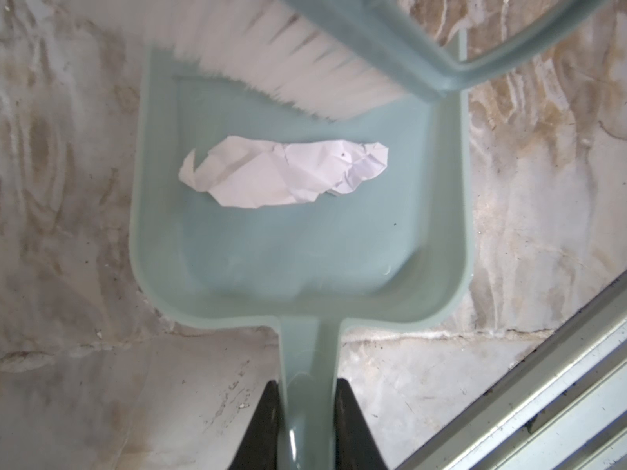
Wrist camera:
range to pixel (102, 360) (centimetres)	13.0
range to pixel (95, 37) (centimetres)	12.0
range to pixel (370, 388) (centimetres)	13.4
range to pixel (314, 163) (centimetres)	12.0
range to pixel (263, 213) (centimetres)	11.7
